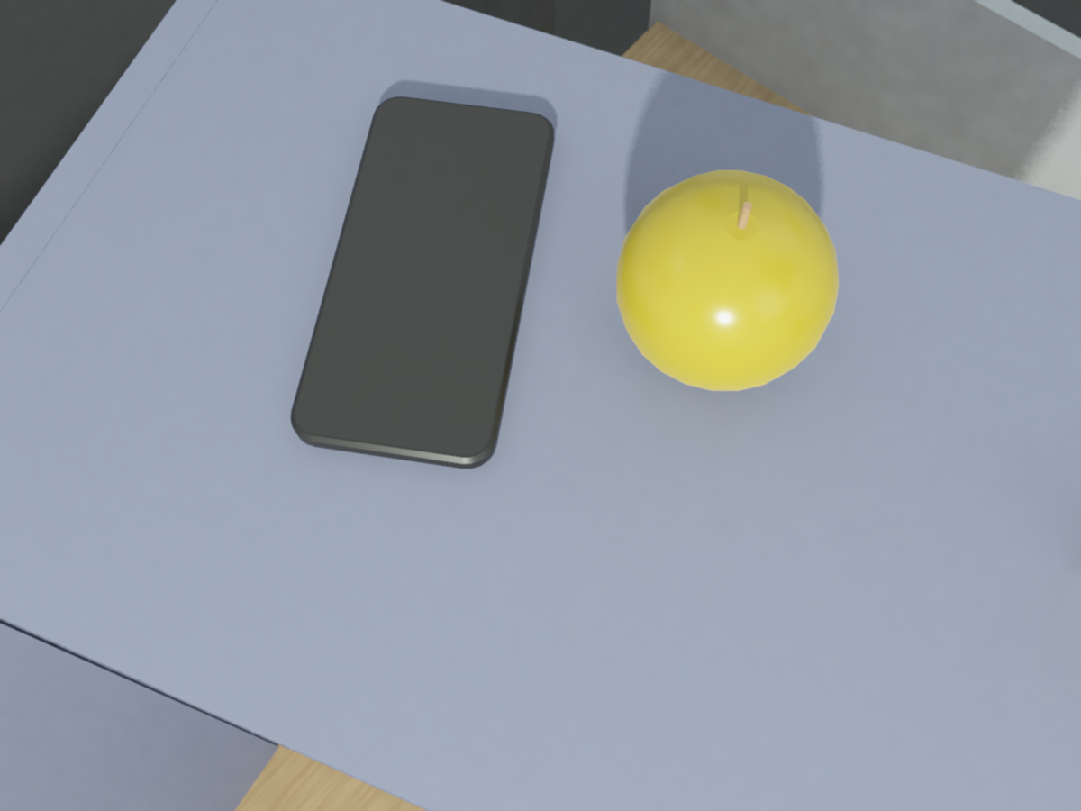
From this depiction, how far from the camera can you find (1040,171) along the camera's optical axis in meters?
1.026

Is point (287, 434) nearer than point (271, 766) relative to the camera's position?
Yes

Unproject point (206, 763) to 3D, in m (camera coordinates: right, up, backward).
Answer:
(-0.243, -0.261, -0.770)

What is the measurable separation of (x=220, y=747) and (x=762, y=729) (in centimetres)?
57.7

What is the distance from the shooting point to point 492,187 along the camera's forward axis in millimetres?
379

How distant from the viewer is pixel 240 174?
393 millimetres

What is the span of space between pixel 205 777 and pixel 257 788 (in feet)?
0.426

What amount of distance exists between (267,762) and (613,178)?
69.4 cm

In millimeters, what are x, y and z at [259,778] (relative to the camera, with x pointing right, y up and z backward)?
(-241, -319, -906)

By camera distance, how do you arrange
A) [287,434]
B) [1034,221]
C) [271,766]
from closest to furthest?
[287,434], [1034,221], [271,766]

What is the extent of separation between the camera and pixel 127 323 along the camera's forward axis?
1.208ft

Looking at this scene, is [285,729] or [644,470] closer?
[285,729]

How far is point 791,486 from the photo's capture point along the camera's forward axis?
1.121ft

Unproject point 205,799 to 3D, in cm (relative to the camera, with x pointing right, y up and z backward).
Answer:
(-25.7, -30.2, -81.0)

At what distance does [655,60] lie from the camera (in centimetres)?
121.5

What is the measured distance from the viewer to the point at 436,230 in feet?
1.222

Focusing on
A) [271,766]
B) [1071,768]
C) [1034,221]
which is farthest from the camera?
[271,766]

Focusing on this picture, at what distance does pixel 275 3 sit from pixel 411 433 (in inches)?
7.96

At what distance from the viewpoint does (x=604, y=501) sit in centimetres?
34.0

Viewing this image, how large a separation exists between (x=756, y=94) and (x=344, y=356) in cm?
95.7

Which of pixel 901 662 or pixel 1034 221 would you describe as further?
pixel 1034 221

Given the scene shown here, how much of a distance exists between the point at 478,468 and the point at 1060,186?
88.8 cm

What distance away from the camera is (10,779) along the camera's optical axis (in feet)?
1.728
